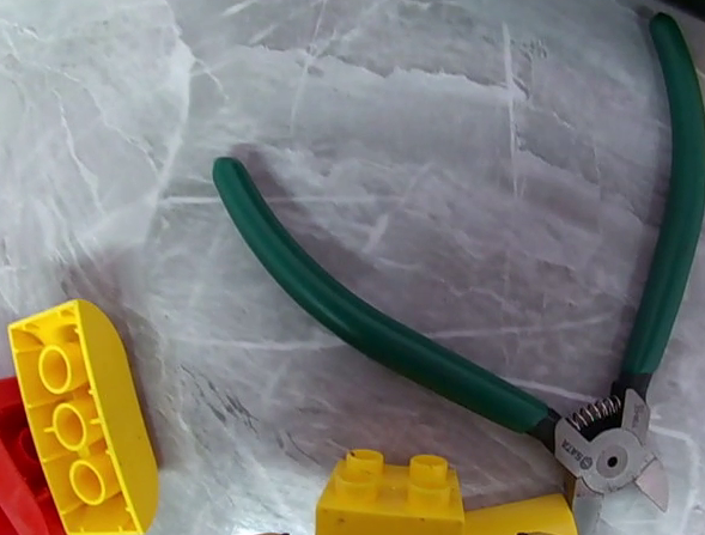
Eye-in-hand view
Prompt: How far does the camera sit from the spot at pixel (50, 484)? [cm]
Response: 11.5 centimetres

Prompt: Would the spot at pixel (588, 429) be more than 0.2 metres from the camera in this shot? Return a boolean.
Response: false

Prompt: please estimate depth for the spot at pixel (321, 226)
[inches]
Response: 5.2 inches

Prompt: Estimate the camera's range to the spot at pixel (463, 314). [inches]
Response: 4.9 inches

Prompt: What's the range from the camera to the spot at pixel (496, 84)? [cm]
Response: 12.7 centimetres

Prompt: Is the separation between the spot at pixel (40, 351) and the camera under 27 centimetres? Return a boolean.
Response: true

